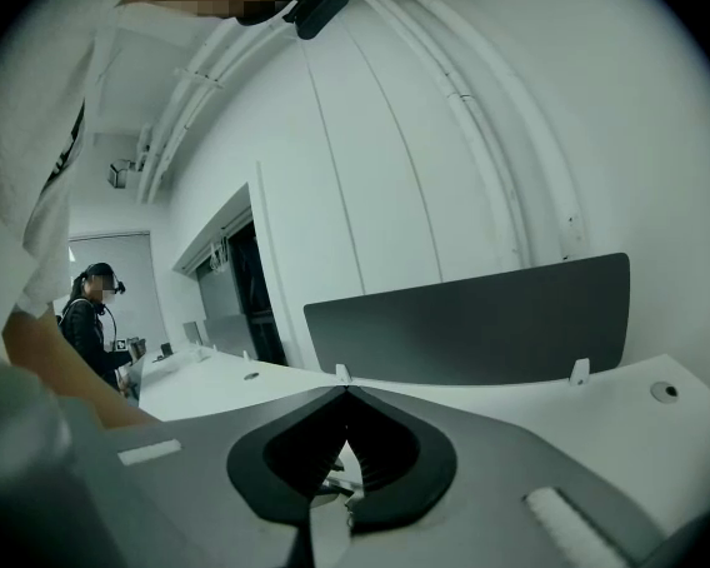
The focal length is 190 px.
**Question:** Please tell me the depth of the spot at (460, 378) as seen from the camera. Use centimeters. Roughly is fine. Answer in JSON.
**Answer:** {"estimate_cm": 37}

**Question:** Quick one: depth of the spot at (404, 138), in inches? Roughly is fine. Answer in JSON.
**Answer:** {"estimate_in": 22}

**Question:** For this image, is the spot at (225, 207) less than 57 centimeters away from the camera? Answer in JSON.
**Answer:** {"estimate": false}

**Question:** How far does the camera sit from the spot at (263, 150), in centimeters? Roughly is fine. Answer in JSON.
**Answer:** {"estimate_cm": 85}

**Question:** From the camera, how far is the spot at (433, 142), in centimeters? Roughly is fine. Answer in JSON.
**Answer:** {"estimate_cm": 51}

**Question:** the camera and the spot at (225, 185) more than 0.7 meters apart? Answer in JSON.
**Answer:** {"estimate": true}

